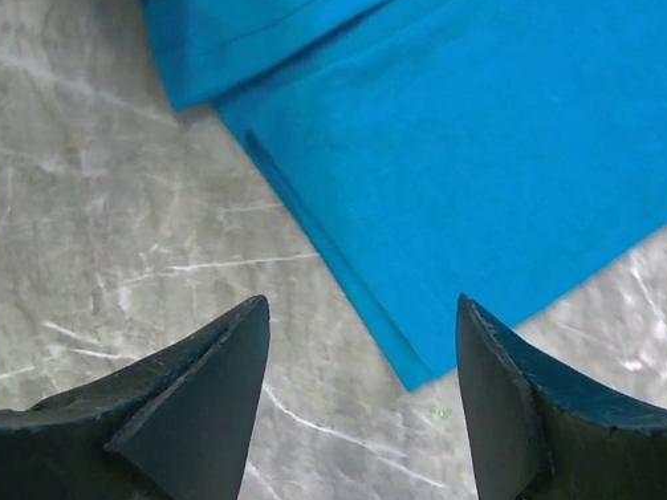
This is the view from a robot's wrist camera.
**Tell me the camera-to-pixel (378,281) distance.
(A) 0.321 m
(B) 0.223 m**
(B) 0.223 m

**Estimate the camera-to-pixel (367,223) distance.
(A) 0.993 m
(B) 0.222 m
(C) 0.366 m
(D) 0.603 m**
(B) 0.222 m

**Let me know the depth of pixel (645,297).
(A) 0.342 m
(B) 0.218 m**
(B) 0.218 m

